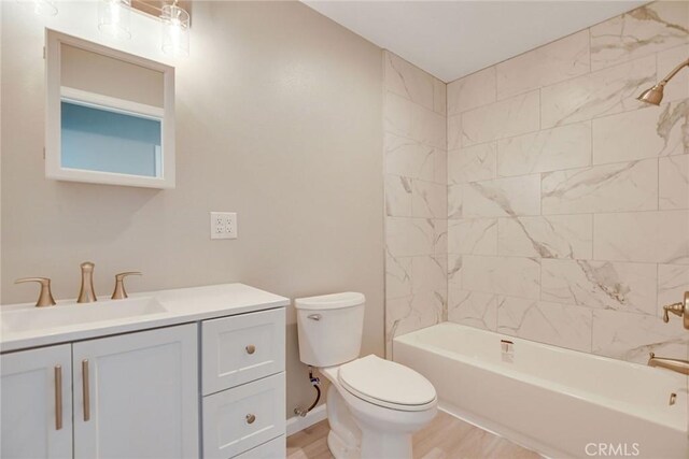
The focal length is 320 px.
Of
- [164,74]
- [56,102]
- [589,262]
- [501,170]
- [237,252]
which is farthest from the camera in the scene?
[501,170]

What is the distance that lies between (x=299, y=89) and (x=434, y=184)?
4.49 feet

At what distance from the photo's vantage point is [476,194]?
103 inches

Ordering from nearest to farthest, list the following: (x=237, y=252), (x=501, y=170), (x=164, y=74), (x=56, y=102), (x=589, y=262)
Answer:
(x=56, y=102)
(x=164, y=74)
(x=237, y=252)
(x=589, y=262)
(x=501, y=170)

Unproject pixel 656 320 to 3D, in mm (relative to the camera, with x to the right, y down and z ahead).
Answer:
(1751, 514, 1798)

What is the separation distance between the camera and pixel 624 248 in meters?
1.91

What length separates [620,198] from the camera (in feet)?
6.32

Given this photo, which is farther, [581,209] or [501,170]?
[501,170]

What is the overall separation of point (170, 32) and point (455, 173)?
2.22m

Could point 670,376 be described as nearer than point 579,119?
Yes

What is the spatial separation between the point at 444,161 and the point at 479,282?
1.06 meters

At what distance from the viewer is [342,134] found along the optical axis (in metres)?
2.06

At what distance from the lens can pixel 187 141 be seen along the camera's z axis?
145cm

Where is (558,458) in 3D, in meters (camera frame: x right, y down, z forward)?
(1.07, 1.14, 1.60)

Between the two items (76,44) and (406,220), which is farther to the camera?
(406,220)

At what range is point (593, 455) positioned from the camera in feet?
4.86

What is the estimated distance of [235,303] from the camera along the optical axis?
1.14 meters

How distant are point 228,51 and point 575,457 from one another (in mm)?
2600

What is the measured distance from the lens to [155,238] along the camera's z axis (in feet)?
4.50

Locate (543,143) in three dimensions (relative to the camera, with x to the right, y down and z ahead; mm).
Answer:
(1390, -603, 2238)

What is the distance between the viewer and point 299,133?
6.08 feet

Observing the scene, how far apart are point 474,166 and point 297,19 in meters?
1.70

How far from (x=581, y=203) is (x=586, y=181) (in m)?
0.15
